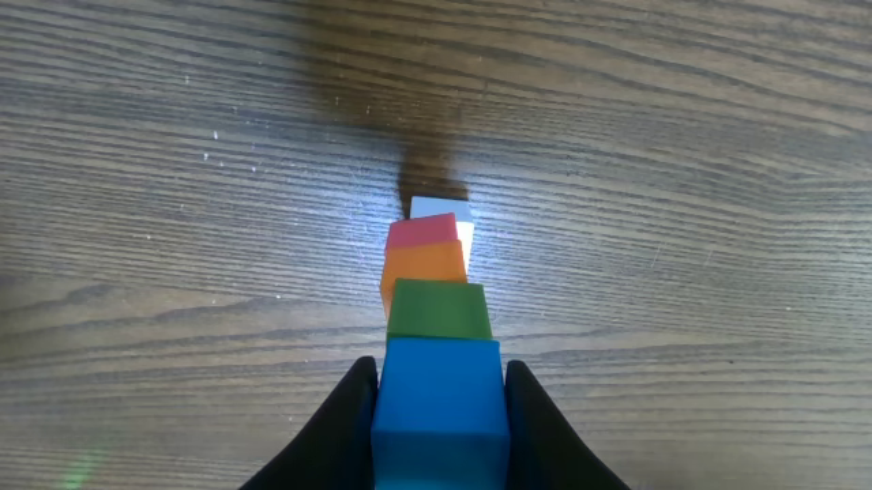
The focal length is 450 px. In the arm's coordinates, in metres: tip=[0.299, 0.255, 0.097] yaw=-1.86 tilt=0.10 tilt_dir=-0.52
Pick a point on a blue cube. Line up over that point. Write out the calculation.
Blue cube: at (439, 396)
Where the gripper would land: (435, 386)
Gap right in the picture ≈ 0.001 m
Gap up in the picture ≈ 0.008 m, ignoring height (the point only appears below the landing spot because of the viewpoint)
Picture right, in the arm's axes = (cos(yaw), sin(yaw)) = (cos(-1.86), sin(-1.86)) = (-0.285, -0.958)
Picture up, in the arm's axes = (-sin(yaw), cos(yaw)) = (0.958, -0.285)
Move = gap right × picture right + gap up × picture up = 0.001 × (-0.285, -0.958) + 0.008 × (0.958, -0.285) = (0.007, -0.003) m
Target = tip + move = (0.299, 0.255) + (0.007, -0.003) = (0.306, 0.252) m
Length of the move = √(0.007² + (-0.003)²) = 0.008 m
Already lined up (within 0.02 m)? 0.008 < 0.02, so yes
